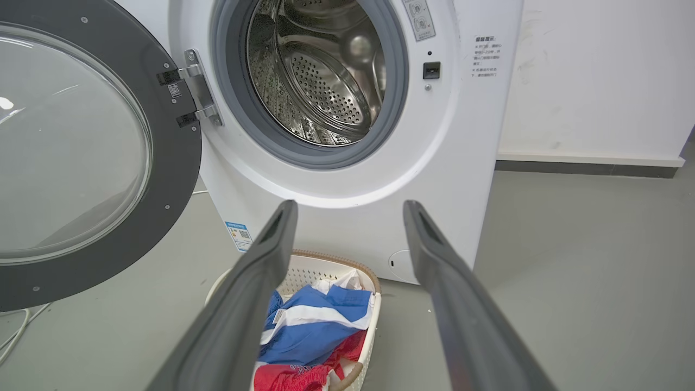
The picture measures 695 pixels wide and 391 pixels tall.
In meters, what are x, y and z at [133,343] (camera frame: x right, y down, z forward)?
(-0.497, 0.354, 0.607)

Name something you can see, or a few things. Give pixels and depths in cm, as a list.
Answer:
- door [174, 163]: 49.5 cm

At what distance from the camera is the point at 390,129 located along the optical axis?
0.44 metres

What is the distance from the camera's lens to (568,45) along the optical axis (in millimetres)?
739

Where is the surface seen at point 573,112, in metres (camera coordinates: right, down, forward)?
(0.720, -0.254, 0.820)

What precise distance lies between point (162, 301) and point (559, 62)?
4.293ft

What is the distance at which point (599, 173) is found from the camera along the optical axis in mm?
886

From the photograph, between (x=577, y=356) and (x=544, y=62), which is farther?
(x=544, y=62)

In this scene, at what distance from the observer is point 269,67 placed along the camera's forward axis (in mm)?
753

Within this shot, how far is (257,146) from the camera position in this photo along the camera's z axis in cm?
54.6

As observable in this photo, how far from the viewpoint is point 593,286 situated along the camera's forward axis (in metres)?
0.57

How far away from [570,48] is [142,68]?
1045 millimetres

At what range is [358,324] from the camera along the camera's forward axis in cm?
47.2

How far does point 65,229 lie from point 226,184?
0.916 ft

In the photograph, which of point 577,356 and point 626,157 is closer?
point 577,356

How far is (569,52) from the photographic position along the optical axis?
747mm

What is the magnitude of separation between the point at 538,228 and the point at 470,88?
591 millimetres
